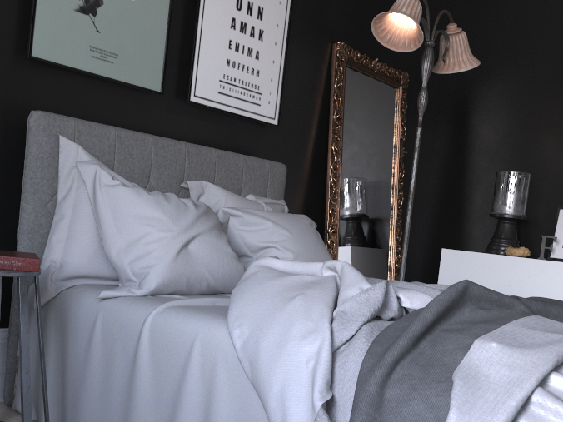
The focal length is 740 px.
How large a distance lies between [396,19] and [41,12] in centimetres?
219

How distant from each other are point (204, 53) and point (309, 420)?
8.48 ft

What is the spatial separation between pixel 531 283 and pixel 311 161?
1.70 metres

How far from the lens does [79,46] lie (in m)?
3.42

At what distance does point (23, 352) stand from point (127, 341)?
0.39 m

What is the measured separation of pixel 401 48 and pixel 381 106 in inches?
39.8

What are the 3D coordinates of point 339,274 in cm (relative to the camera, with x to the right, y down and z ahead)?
(20, 22, 260)

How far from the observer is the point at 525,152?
5781mm

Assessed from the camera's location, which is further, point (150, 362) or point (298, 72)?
point (298, 72)

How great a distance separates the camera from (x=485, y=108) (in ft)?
19.7

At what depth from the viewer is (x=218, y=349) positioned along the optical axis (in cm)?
241

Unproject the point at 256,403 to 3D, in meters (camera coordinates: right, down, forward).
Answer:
(-0.08, 0.61, 2.29)

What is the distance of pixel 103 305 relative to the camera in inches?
110

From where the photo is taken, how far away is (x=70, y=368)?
2.88m

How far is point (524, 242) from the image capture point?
5719mm

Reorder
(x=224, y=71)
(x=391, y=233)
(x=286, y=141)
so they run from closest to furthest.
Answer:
(x=224, y=71) < (x=286, y=141) < (x=391, y=233)

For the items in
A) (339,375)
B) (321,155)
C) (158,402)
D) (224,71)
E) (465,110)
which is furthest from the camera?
(465,110)

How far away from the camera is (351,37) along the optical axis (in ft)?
17.2

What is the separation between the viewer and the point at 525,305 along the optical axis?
7.45ft

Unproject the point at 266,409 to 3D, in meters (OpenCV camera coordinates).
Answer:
(-0.04, 0.57, 2.09)

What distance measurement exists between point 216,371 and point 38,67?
1.72 m

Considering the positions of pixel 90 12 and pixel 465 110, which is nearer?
pixel 90 12

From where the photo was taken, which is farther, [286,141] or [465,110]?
[465,110]
